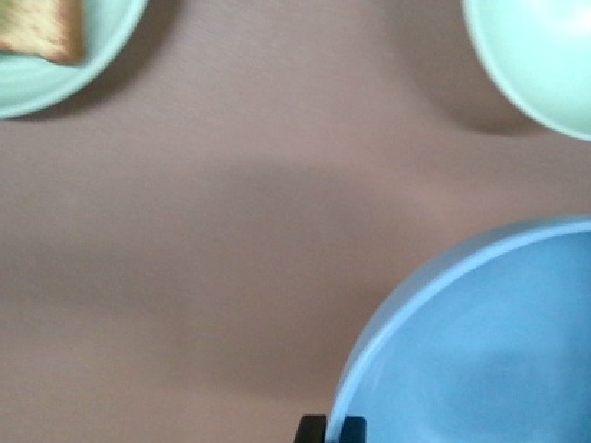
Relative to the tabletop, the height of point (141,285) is 0 mm.
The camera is 297 mm above the tabletop.
